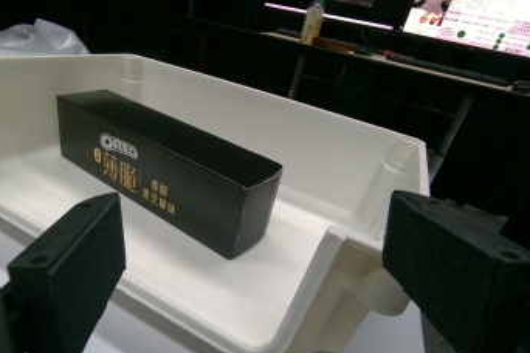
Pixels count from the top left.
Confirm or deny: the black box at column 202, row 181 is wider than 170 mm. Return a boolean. false
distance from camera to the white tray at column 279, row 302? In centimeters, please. 19.7 cm.
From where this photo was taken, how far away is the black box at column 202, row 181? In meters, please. Looks like 0.206 m.
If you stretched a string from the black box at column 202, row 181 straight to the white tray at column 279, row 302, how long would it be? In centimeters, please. Roughly 8.5 cm in a straight line.
